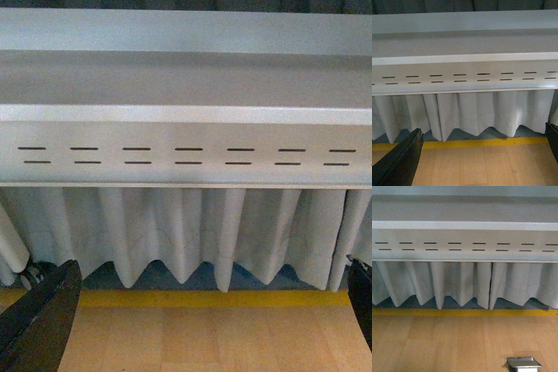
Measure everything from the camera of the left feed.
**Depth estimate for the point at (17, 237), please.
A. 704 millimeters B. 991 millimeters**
A

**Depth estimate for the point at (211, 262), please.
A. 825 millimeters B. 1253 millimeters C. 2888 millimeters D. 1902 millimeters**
A

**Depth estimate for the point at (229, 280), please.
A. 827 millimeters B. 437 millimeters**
A

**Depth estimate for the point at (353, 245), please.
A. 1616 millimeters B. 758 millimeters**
B

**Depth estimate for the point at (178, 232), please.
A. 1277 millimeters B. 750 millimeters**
B

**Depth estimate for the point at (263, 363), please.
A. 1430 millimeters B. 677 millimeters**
B

